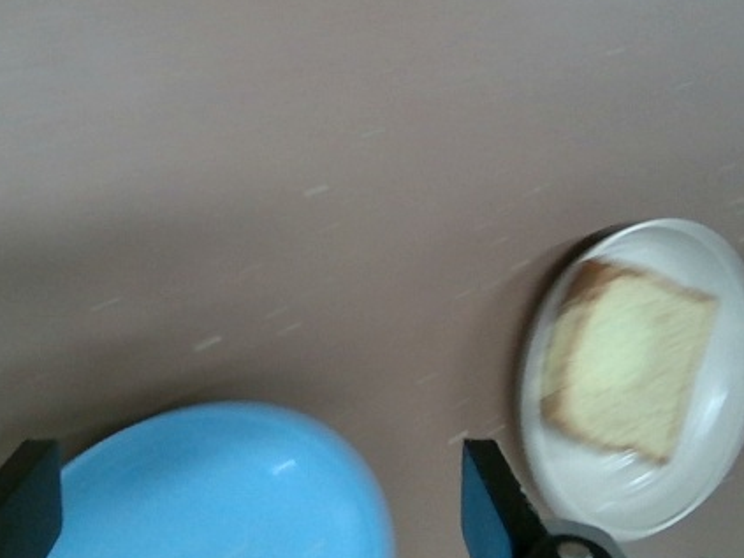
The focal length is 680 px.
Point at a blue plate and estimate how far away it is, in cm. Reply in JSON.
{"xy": [240, 506], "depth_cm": 33.9}
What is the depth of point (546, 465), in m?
0.404
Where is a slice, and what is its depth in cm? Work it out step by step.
Pixel: (630, 333)
Edges: (597, 446), (650, 271)
Size in the image = sqrt((650 - 597)^2 + (446 - 271)^2) = 183 px
Real size: about 11.1 cm
Depth = focal length * real size / size in the image = 680 * 11.1 / 183 = 41.2 cm
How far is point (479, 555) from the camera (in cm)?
13.2
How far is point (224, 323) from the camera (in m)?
0.339
